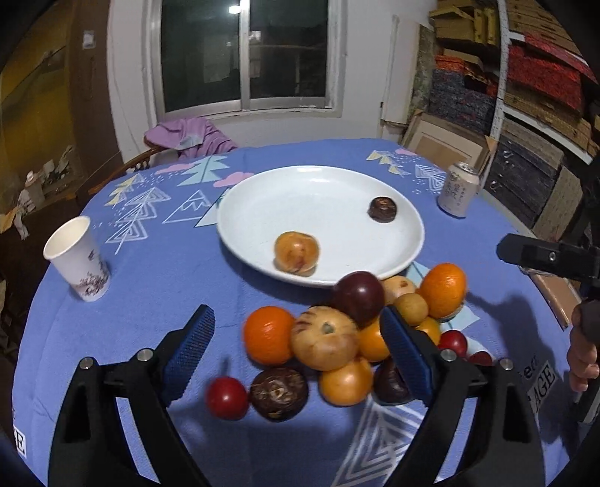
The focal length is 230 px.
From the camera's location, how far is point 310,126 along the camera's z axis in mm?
1287

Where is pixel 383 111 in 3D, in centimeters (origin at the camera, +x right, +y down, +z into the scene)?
(58.3, -91.3, 127.9)

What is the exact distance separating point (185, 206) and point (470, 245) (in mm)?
459

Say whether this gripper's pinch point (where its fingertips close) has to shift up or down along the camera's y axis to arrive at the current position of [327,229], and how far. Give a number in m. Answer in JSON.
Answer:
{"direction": "up", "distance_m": 0.057}

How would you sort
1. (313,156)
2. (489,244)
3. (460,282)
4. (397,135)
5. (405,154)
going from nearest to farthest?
(460,282) → (489,244) → (313,156) → (405,154) → (397,135)

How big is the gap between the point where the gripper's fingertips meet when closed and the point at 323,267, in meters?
0.112

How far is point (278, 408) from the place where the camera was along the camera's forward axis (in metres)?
0.126

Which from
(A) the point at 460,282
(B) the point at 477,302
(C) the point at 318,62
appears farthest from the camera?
(C) the point at 318,62

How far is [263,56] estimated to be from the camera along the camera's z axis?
102.1 centimetres

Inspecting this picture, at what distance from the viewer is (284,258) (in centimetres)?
20.7

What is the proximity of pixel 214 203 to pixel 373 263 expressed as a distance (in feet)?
0.841

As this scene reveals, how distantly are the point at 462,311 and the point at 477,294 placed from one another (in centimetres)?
4.4

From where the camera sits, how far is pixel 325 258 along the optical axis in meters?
0.249

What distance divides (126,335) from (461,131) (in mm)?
1538

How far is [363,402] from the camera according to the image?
143mm

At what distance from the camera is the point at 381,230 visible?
29.2cm

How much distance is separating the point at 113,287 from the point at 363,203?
0.366 m

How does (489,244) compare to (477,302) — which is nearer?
(477,302)

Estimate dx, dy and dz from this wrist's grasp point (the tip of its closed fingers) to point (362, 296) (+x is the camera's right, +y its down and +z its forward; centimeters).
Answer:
(4.5, -0.1, 2.1)

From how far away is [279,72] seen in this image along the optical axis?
1.123 meters

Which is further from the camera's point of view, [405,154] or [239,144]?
[239,144]

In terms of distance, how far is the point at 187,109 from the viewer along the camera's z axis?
3.677 ft

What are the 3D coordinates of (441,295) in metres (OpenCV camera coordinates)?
(0.113, 0.038, 0.152)

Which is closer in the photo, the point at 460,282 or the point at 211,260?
the point at 460,282

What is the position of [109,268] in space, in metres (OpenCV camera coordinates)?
(-0.252, 0.029, 0.235)

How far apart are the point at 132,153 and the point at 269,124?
33.77 inches

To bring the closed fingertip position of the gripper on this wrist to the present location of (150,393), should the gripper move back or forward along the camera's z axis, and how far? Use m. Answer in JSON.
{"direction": "back", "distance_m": 0.082}
